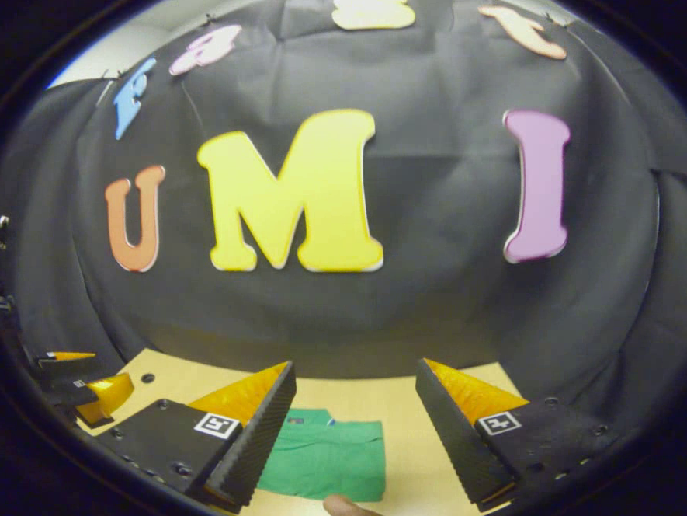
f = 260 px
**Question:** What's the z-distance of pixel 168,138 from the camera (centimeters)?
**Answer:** 39.8 centimeters

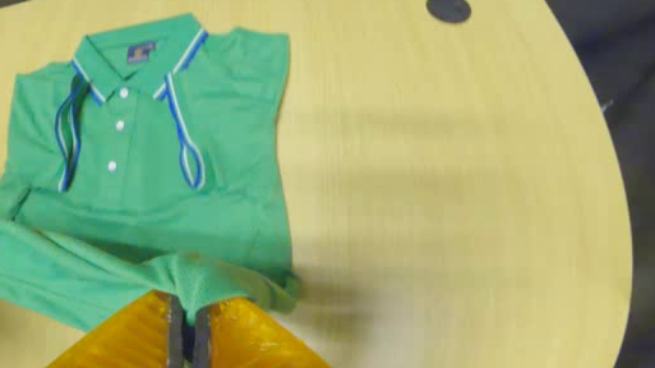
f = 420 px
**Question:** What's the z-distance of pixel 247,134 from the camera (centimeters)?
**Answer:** 38.7 centimeters

